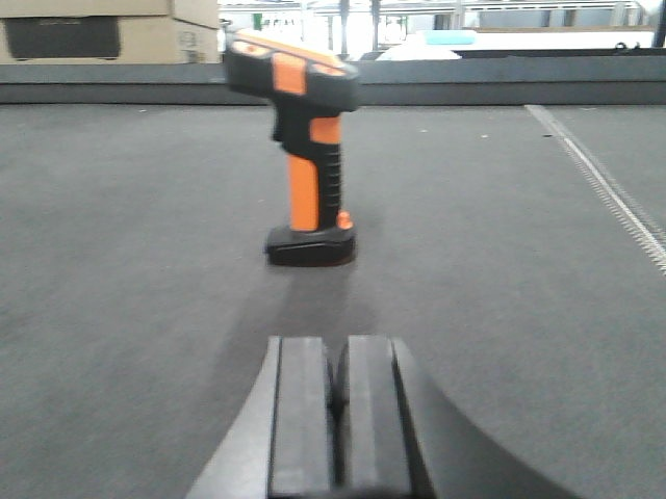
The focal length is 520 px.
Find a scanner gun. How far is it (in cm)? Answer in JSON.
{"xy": [307, 146], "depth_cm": 40.1}
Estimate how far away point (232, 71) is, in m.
0.362
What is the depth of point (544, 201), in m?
0.540
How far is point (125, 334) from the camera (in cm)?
35.8
